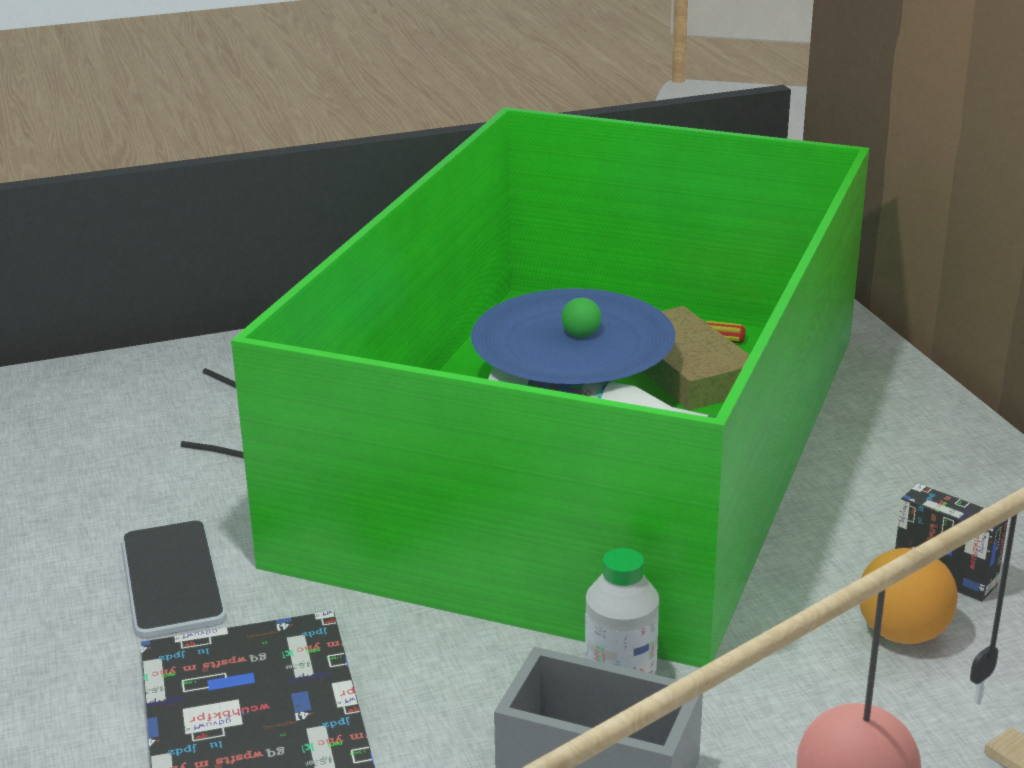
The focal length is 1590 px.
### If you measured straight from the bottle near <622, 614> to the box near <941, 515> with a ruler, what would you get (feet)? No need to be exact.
Roughly 1 ft.

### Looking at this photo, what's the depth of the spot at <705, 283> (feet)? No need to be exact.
Roughly 6 ft.

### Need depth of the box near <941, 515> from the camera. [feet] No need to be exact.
Roughly 4 ft.

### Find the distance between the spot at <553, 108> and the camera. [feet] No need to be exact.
Roughly 15 ft.

